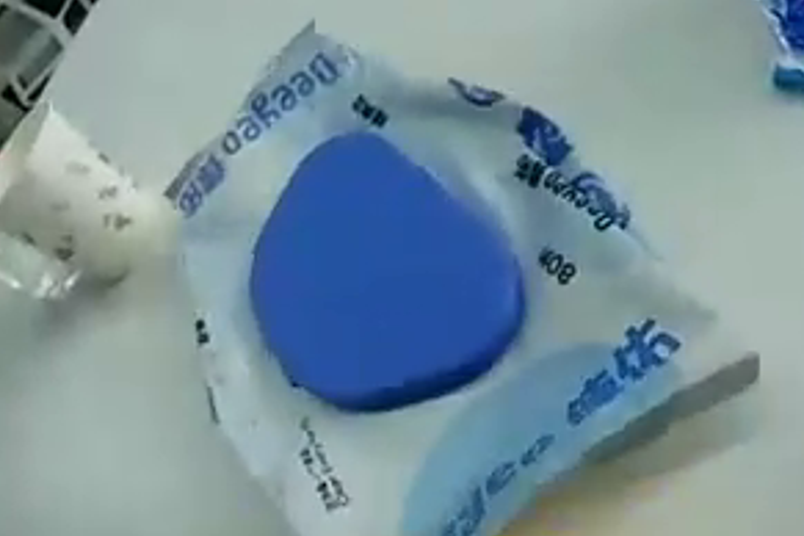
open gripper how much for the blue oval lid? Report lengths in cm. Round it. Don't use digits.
Seven centimetres.
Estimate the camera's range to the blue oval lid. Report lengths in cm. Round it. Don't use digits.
Sixteen centimetres.
